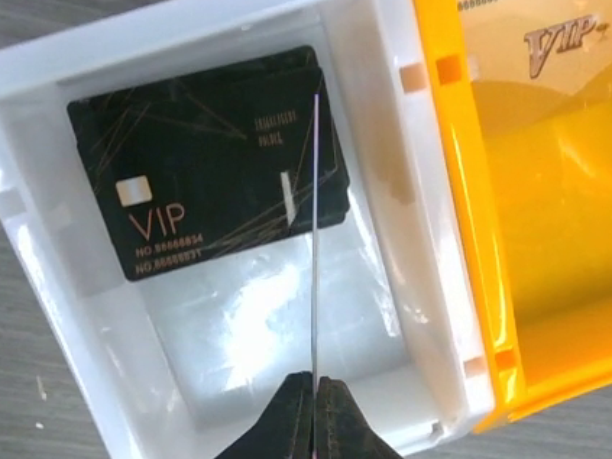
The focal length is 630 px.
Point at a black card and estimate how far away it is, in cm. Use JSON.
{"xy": [201, 165], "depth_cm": 22.3}
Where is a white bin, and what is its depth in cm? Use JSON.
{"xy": [35, 243], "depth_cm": 16.5}
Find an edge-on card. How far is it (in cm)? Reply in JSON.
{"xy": [313, 249], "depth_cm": 25.6}
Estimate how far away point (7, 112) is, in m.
0.159
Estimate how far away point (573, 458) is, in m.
0.313
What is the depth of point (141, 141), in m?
0.217
